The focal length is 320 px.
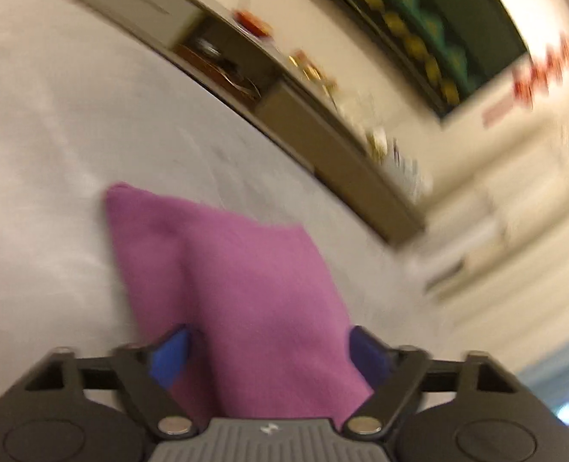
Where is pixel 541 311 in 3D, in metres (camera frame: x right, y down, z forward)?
(1.450, 0.398, 1.329)

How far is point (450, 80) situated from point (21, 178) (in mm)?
1851

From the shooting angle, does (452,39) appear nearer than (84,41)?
No

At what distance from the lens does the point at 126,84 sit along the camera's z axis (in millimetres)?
297

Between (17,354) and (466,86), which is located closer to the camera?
(17,354)

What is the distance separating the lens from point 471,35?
1268 mm

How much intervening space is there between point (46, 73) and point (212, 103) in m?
0.246

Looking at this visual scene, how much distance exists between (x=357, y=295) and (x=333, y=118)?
47.44 inches

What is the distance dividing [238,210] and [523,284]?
190.4 centimetres

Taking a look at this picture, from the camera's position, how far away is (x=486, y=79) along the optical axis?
4.581 feet

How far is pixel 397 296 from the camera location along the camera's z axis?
527 millimetres

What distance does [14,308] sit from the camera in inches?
4.44

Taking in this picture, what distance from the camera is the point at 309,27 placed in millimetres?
1427

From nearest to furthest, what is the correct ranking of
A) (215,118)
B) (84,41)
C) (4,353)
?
(4,353), (84,41), (215,118)

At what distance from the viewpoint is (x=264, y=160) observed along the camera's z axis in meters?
0.434

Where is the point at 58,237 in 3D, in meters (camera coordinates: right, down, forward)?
(-0.131, 0.000, 0.154)

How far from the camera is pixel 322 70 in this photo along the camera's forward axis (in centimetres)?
156.7

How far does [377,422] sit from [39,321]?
154 millimetres

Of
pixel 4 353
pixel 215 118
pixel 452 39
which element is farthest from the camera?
pixel 452 39

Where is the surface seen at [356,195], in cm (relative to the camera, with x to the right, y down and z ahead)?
(36.5, -18.8, 162.1)

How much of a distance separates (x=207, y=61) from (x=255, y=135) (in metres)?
1.118

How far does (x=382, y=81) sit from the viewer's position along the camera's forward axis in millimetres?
1577
